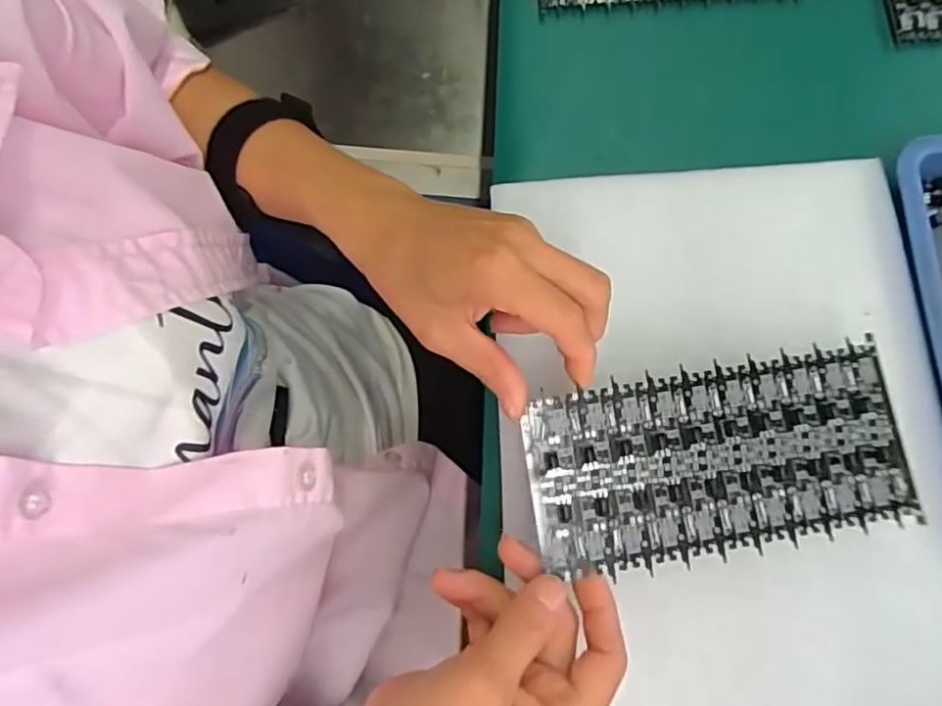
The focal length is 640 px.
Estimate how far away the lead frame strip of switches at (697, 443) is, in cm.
27.4
